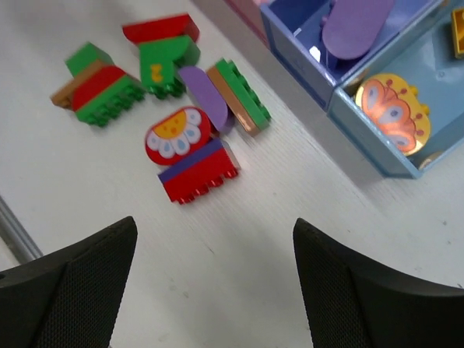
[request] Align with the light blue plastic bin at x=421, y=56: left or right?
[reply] right
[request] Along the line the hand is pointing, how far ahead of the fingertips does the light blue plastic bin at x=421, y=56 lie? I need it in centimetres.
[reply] 15.5
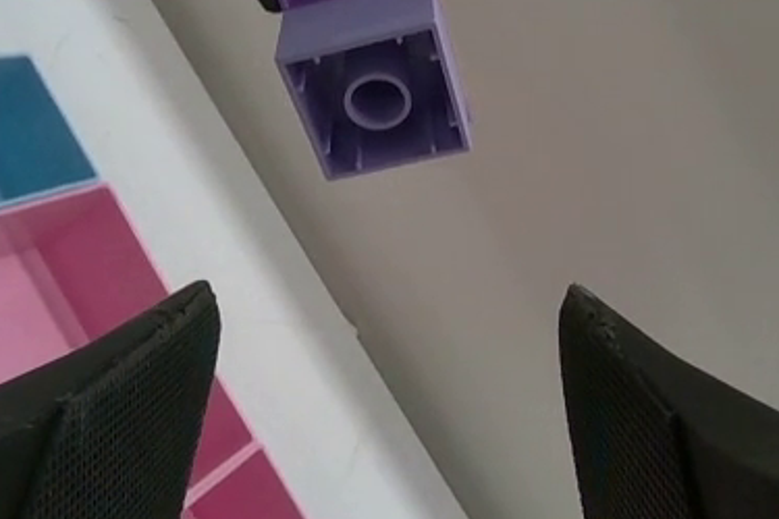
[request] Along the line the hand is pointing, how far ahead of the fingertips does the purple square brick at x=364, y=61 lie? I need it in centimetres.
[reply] 4.1
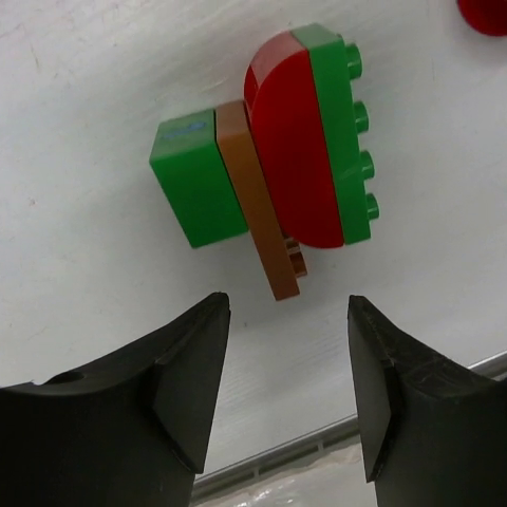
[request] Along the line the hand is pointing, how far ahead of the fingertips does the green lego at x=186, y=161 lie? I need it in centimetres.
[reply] 1.2
